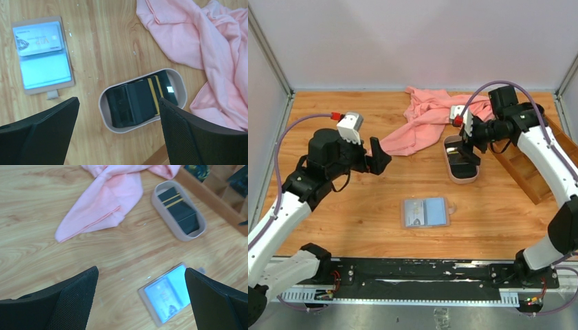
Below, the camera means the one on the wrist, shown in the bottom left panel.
how far do I still have to push forward to be even with the pale card at column 164, row 293
A: 112 millimeters B: 53 millimeters C: 77 millimeters
C

Lateral shift needed to align the end effector with the pale card at column 164, row 293?
A: 55 millimeters to the left B: 55 millimeters to the right
B

